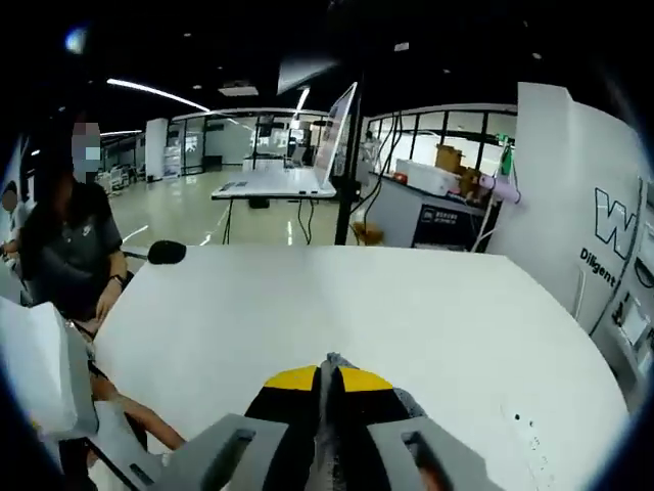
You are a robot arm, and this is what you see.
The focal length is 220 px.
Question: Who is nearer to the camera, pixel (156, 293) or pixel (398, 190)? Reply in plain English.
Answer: That's pixel (156, 293).

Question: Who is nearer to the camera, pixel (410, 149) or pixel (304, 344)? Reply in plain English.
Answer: That's pixel (304, 344).

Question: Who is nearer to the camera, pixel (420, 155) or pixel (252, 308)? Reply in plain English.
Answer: That's pixel (252, 308).

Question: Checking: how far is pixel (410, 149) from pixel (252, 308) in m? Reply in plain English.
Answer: They're about 4.497 meters apart.

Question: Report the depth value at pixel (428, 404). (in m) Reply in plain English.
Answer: The depth is 0.181 meters.

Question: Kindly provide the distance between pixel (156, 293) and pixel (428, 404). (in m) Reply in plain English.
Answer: I'd say 0.427 meters.

